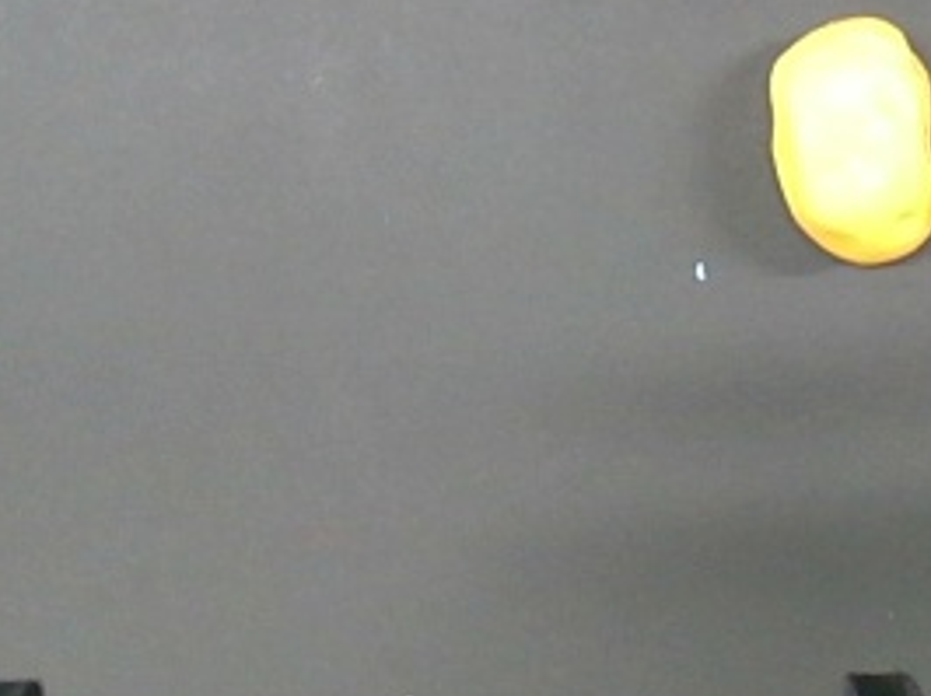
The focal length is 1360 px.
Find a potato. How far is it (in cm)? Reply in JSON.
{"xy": [855, 141], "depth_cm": 50.0}
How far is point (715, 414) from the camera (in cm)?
56.0
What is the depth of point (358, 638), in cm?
57.6
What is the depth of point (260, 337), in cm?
56.2
